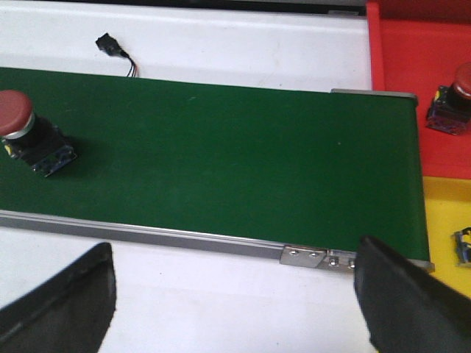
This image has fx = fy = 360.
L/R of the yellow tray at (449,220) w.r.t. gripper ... right
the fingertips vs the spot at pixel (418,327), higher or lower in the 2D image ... higher
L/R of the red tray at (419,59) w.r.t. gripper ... right
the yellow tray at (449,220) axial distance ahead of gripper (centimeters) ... 21.4
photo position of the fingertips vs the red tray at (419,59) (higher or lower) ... lower
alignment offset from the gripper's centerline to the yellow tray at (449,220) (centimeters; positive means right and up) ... [20.3, -10.0]
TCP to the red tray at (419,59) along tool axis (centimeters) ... 35.4
